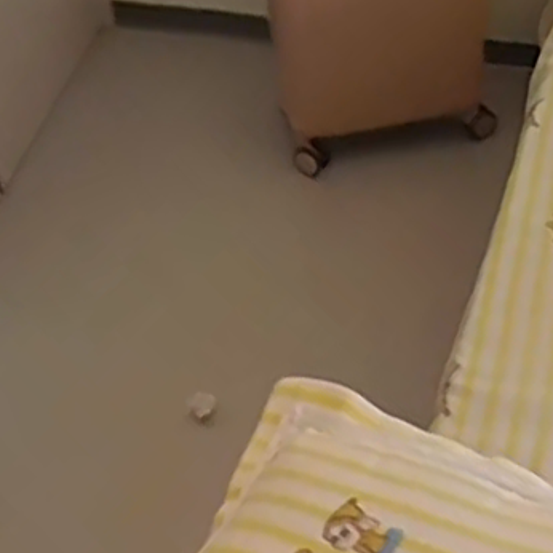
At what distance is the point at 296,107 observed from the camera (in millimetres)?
1654

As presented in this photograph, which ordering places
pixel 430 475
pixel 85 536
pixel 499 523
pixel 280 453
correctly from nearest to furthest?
pixel 499 523 → pixel 430 475 → pixel 280 453 → pixel 85 536

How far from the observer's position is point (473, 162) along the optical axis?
166.4cm

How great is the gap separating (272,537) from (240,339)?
984 millimetres

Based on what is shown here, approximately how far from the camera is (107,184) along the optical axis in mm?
1701

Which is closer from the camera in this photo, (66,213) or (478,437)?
(478,437)

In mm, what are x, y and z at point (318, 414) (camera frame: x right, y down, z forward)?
(26, 86, 596)

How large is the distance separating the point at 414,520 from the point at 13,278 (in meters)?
1.247

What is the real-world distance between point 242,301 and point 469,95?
60.4 cm

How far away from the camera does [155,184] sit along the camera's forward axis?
1655mm

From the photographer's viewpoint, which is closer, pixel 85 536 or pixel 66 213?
pixel 85 536

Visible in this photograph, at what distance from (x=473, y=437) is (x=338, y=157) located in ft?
3.459

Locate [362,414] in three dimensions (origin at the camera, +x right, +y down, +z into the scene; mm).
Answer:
(52, 84, 583)

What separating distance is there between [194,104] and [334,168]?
0.322 m

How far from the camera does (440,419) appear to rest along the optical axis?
0.698 metres

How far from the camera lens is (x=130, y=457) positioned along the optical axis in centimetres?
141.7

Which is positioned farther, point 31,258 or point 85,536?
point 31,258

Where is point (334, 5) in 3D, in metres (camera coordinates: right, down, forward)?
(0.091, -0.420, 1.474)

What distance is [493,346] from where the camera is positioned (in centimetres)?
73.3

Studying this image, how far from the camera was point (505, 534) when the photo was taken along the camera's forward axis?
0.422 metres

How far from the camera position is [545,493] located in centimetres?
47.5

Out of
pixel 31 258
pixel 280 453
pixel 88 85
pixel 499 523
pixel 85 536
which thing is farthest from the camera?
pixel 88 85

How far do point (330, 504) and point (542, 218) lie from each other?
0.430m
